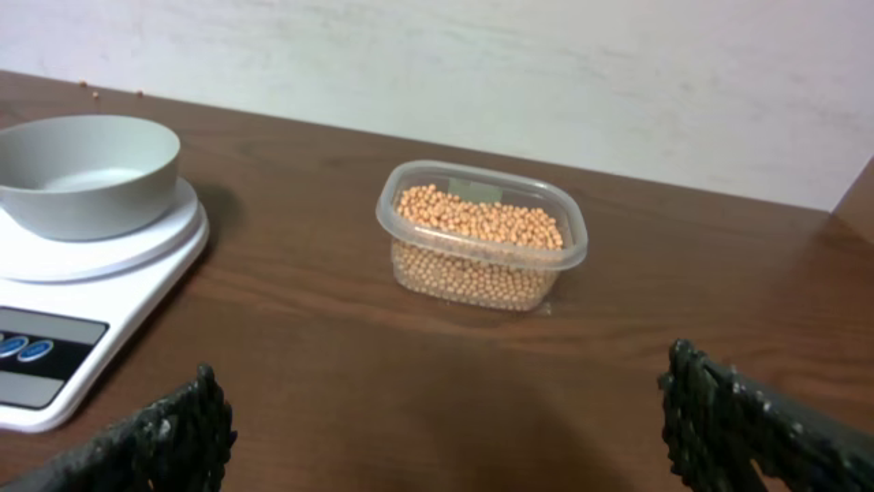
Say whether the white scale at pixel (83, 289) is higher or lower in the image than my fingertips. higher
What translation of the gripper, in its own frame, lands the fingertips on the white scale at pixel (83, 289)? left: 0.225m, down: 0.072m and forward: 0.171m
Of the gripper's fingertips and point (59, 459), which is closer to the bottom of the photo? point (59, 459)
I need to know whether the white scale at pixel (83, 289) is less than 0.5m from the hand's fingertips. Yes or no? yes
